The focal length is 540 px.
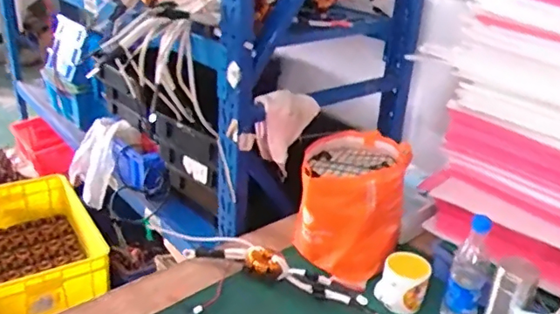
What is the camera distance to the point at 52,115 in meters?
2.25

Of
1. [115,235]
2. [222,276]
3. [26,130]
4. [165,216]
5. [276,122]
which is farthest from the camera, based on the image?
[26,130]

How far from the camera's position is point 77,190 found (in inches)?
76.29

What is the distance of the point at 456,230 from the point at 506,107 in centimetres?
27.5

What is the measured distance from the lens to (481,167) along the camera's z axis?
1.12 metres

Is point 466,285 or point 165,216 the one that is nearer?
point 466,285

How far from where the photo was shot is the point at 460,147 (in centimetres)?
114.7

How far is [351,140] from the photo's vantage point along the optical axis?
3.859ft

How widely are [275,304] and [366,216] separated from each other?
0.24 m

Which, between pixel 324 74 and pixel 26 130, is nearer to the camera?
pixel 324 74

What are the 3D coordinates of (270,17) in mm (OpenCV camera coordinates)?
(-19, -288, 1112)

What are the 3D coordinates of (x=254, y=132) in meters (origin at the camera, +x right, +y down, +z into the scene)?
(-0.058, -0.056, 1.201)

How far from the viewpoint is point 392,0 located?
146.0 centimetres

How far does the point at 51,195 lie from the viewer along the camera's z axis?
197.7cm

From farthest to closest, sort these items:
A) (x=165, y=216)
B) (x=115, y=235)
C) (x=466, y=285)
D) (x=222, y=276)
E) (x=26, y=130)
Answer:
(x=26, y=130) > (x=115, y=235) > (x=165, y=216) > (x=222, y=276) > (x=466, y=285)

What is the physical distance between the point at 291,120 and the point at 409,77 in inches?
16.31

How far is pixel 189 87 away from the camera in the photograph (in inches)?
48.78

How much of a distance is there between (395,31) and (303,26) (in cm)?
31.1

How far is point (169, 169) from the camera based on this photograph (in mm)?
1502

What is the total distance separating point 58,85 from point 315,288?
56.92 inches

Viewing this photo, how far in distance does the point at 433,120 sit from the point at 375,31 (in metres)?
0.30

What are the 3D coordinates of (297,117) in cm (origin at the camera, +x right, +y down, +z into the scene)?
(3.9, -9.1, 123.5)

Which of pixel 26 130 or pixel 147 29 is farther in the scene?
pixel 26 130
